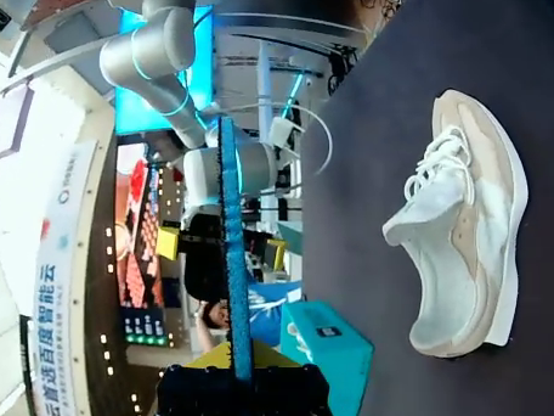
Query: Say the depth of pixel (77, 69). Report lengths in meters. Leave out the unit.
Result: 2.29
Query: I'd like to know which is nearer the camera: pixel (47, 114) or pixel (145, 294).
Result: pixel (47, 114)
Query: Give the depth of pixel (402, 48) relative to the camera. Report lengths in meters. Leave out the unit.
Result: 0.36
